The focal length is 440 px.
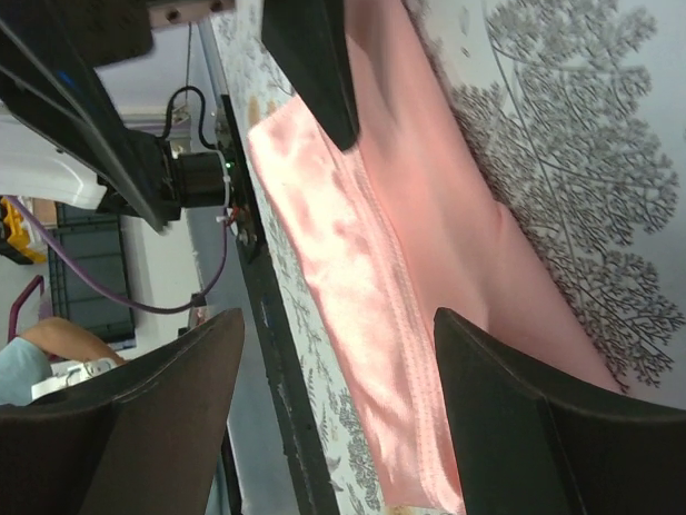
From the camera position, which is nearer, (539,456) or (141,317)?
(539,456)

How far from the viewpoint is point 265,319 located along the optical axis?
47.8 cm

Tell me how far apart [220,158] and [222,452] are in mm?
802

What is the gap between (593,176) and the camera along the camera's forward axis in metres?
0.126

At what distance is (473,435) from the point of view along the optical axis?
106 mm

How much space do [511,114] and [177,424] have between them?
0.454ft

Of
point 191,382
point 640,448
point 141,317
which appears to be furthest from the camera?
point 141,317

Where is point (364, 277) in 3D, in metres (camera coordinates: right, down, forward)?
(0.011, 0.011, 0.235)

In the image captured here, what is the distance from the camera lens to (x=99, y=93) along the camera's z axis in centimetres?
12.4

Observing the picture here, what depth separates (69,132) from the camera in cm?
15.5

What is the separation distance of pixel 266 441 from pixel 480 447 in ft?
1.674

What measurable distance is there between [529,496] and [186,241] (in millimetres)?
2501

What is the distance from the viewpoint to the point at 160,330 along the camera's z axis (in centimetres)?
224.2

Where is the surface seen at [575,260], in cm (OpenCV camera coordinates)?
(7.2, 0.1, 13.5)

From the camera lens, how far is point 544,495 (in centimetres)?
6.9

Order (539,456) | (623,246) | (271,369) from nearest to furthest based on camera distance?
(539,456) → (623,246) → (271,369)

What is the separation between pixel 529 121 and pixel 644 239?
0.171ft

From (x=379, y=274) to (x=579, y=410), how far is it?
161 millimetres

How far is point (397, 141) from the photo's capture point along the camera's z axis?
19.1cm

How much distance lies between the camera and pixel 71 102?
0.124 meters

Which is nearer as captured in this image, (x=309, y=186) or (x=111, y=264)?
(x=309, y=186)

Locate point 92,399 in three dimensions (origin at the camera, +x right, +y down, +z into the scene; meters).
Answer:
(-0.041, 0.023, 0.070)

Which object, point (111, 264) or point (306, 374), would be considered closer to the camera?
point (306, 374)
